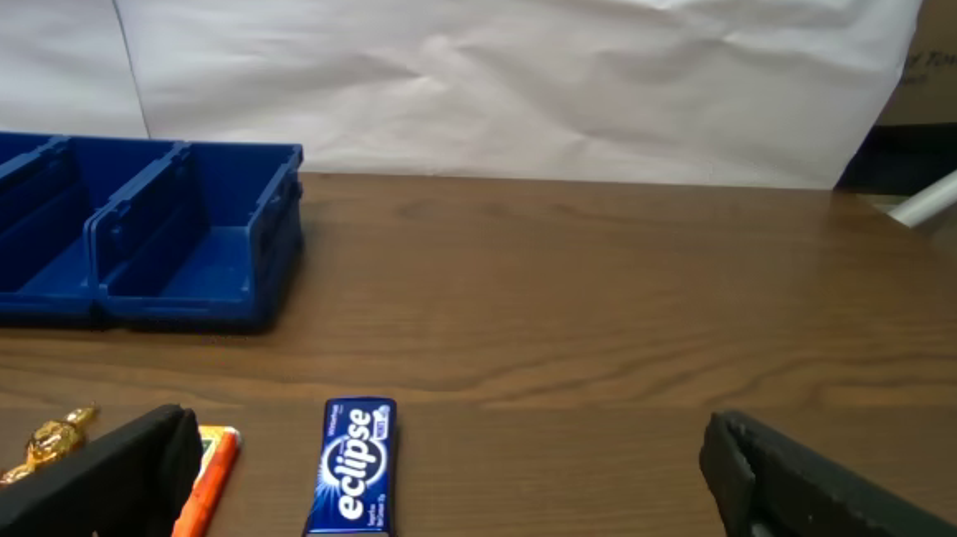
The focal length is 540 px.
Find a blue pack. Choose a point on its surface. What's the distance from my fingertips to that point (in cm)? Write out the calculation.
Where the fingertips would meet: at (458, 411), depth ≈ 9.9 cm
Blue pack: at (351, 463), depth ≈ 26.2 cm
Forward = object depth − fingertip depth = 26.2 − 9.9 = 16.3 cm
Right of the fingertips ≈ -5.1 cm
Down from the fingertips ≈ 7.5 cm
Distance = √(forward² + right² + down²) = √(16.3² + (-5.1)² + 7.5²) = 18.7 cm
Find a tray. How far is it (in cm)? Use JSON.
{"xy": [113, 232], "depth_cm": 34.5}
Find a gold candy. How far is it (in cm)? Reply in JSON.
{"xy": [45, 441], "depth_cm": 27.2}
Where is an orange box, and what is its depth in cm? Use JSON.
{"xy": [214, 471], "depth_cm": 9.2}
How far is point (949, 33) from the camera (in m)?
0.62
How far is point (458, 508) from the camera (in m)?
0.27
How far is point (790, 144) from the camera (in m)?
0.64
